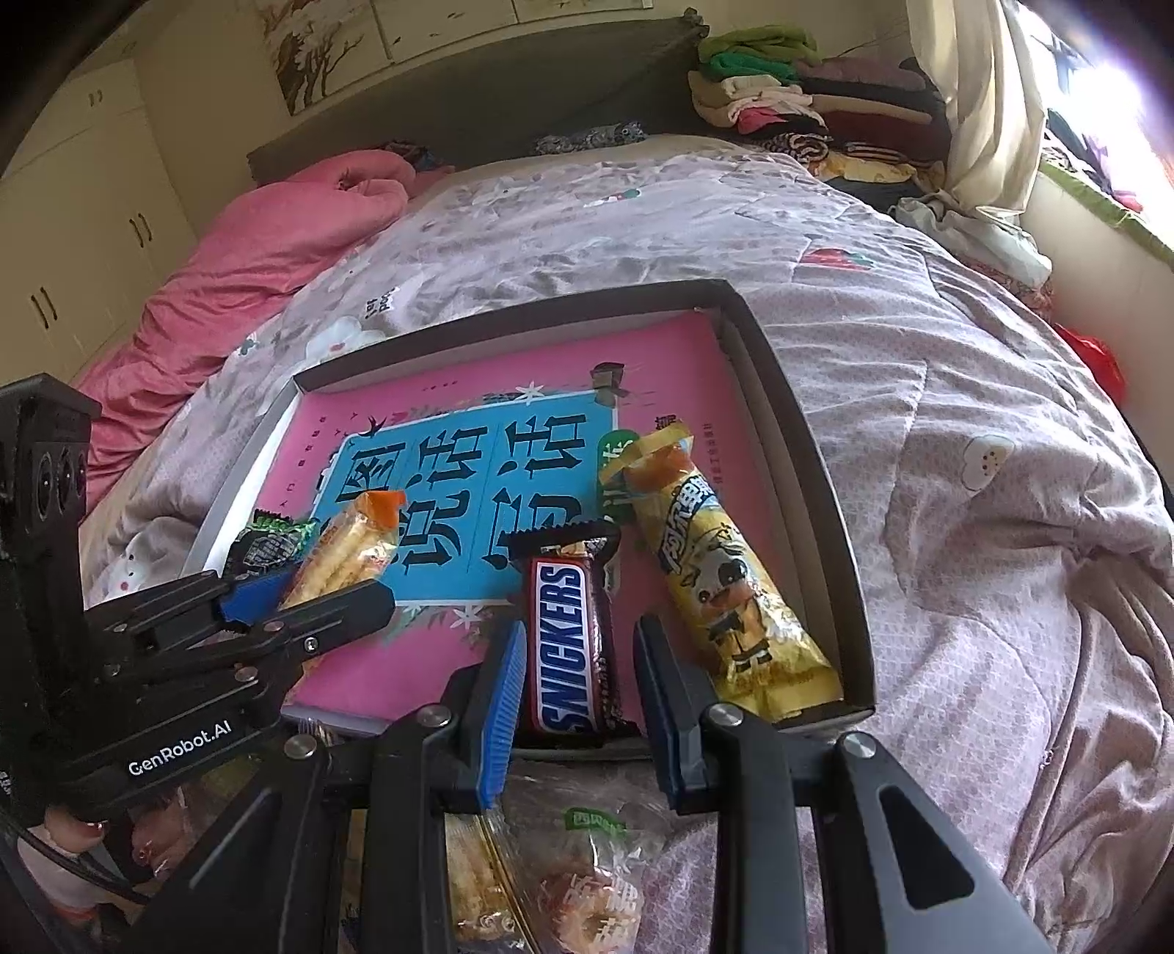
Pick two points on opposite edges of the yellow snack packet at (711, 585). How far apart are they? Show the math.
Actual span ≈ 2.7 cm
Edge pixels: (678, 606), (757, 558)
Apparent span = √((757 - 678)² + (606 - 558)²) = 92 px
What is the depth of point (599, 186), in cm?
57.7
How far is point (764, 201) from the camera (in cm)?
44.8
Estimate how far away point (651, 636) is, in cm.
10.7
